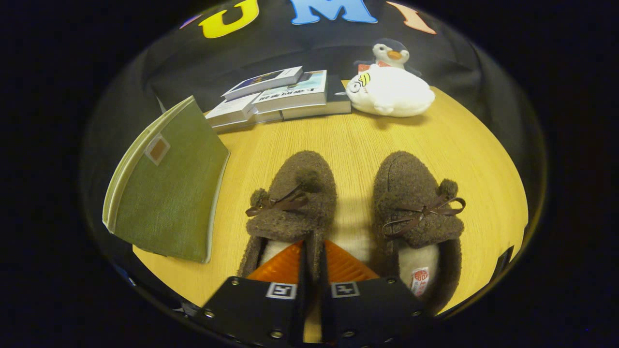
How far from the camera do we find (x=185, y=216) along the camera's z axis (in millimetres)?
163

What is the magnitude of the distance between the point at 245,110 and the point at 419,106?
0.366 metres

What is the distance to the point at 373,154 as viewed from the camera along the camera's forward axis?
0.774 ft

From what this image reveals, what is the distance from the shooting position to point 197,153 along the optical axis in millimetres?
210

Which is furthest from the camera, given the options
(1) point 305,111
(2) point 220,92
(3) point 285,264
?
(2) point 220,92

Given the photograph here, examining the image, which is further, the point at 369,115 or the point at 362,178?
the point at 369,115

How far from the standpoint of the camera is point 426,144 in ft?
0.732

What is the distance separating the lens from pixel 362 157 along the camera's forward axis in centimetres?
23.7

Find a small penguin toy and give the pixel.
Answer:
(390,52)

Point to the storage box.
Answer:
[169, 193]

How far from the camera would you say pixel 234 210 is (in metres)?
0.232

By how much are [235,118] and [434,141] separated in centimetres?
42.4

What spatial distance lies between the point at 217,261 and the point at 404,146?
37.3 centimetres

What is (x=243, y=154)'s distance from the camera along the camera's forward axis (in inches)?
12.19

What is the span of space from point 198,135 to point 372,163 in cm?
29.5

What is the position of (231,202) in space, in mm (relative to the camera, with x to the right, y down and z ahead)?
(-140, 44, 243)

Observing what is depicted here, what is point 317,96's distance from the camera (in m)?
0.274

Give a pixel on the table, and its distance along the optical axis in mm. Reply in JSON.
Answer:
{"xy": [348, 140], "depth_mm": 265}

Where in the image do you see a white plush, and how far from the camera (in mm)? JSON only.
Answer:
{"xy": [392, 92], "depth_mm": 222}

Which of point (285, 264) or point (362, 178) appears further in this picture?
point (362, 178)

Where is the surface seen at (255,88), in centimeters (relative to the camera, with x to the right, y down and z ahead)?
(-16.0, -28.7, 34.1)
